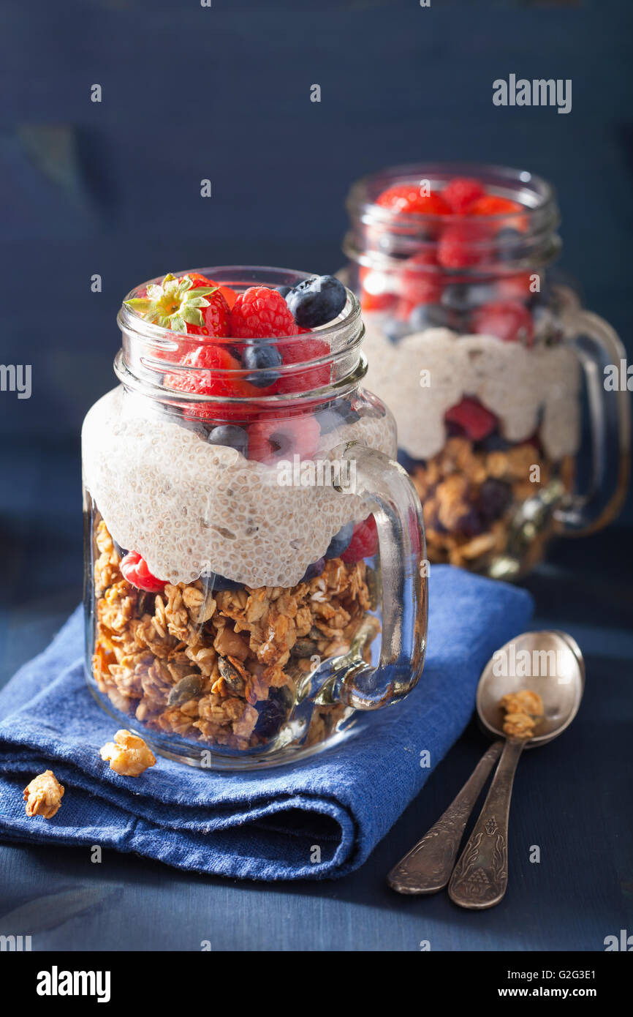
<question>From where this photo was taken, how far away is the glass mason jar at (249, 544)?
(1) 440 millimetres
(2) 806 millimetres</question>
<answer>1</answer>
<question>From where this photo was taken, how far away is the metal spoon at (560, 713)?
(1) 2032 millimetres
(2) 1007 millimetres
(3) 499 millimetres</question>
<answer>3</answer>
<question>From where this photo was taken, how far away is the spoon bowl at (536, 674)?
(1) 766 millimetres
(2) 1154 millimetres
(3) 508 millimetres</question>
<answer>3</answer>
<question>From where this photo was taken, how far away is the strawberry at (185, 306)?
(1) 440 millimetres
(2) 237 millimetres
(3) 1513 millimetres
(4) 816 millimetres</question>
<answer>1</answer>
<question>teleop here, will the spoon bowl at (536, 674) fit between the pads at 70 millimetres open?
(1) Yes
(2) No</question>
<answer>1</answer>
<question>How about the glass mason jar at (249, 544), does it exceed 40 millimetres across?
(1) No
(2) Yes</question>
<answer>2</answer>
